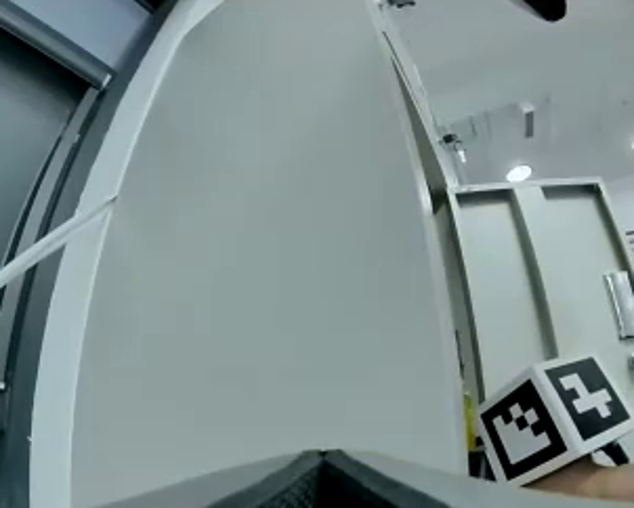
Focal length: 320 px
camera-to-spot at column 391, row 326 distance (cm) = 13.8
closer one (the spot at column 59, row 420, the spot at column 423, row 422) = spot at column 423, row 422
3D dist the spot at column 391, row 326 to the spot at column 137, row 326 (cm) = 24.0
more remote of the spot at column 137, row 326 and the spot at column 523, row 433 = spot at column 137, row 326
